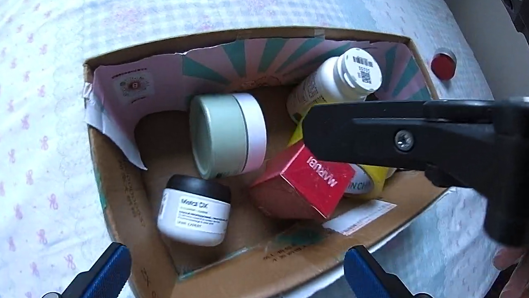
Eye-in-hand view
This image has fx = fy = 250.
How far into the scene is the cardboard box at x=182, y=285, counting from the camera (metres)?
0.175 m
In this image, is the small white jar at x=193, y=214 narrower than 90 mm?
yes
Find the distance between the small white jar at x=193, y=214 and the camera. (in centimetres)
16.8 cm
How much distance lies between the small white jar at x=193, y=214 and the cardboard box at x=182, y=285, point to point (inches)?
2.3 in
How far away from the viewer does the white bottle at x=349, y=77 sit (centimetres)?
16.1 cm
